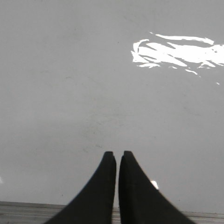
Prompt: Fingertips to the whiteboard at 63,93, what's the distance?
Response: Approx. 0.111 meters.

